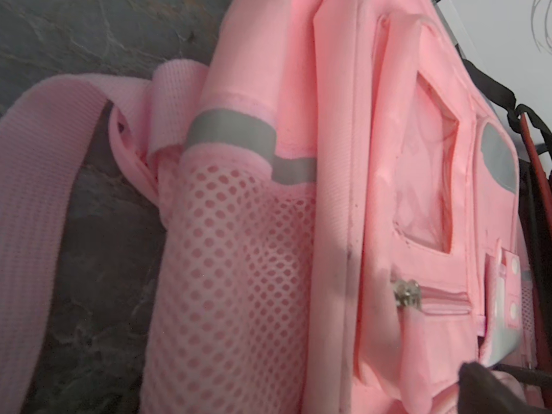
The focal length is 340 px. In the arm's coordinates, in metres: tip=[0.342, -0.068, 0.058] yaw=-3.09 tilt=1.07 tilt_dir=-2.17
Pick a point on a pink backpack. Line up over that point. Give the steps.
Pink backpack: at (340, 272)
Where the gripper would land: (313, 376)
Error right in the picture ≈ 0.007 m
Error up in the picture ≈ 0.027 m
Picture right, in the arm's axes = (cos(yaw), sin(yaw)) = (cos(-3.09), sin(-3.09)) = (-0.999, -0.052)
Picture up, in the arm's axes = (-sin(yaw), cos(yaw)) = (0.052, -0.999)
Move = error right * picture right + error up * picture up = 0.007 * (-0.999, -0.052) + 0.027 * (0.052, -0.999) = (-0.006, -0.027) m
New position = tip + move = (0.342, -0.068) + (-0.006, -0.027) = (0.336, -0.095) m
Distance to move = sqrt((-0.006)^2 + (-0.027)^2) = 0.028 m
Already lined up (within 0.02 m)? 0.028 >= 0.02, so no
